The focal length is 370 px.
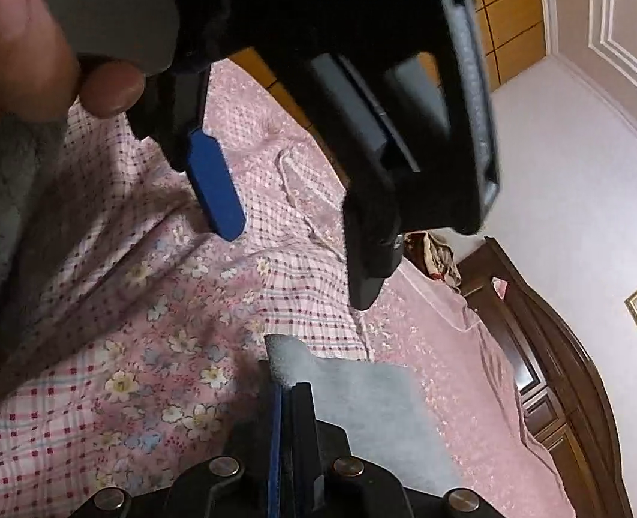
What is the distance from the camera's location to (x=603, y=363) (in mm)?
1941

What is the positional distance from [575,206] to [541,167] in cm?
43.1

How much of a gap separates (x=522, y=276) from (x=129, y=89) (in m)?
2.774

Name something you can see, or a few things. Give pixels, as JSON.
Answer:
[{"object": "grey pants", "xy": [360, 412]}]

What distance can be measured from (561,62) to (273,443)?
4.137 m

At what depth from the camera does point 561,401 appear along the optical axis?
76.78 inches

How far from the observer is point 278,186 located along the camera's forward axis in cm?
34.7

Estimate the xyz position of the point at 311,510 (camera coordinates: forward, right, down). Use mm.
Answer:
(64, -1, 52)

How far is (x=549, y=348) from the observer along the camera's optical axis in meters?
2.117

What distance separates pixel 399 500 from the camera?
61 millimetres

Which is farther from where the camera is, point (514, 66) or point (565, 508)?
point (514, 66)

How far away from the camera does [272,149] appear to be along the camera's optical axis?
38.3 cm

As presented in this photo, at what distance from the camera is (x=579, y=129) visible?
8.164 ft

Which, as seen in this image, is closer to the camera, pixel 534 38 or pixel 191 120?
pixel 191 120

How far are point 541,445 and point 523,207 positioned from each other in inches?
68.51

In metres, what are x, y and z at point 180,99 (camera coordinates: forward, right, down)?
(0.169, -0.069, -0.085)

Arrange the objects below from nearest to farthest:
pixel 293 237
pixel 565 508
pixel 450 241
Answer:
pixel 293 237 < pixel 565 508 < pixel 450 241

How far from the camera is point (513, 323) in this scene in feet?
7.480
